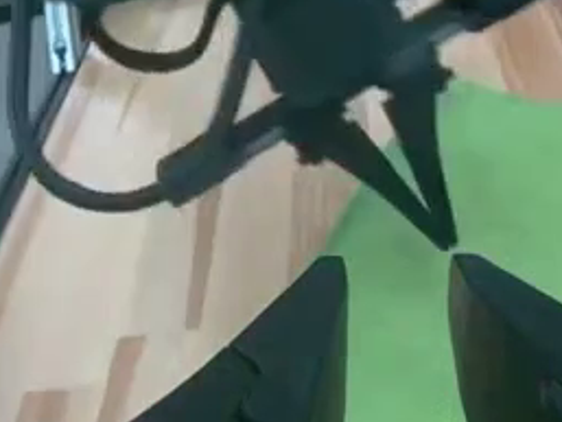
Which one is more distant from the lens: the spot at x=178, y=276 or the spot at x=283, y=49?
The spot at x=178, y=276.

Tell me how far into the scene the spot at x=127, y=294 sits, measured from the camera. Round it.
0.39 metres.

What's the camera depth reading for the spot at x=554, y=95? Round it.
0.41 metres.

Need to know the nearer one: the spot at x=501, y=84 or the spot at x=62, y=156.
The spot at x=501, y=84.

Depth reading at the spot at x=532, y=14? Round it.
0.47 metres.

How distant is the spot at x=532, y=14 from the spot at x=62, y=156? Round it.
0.34 metres.

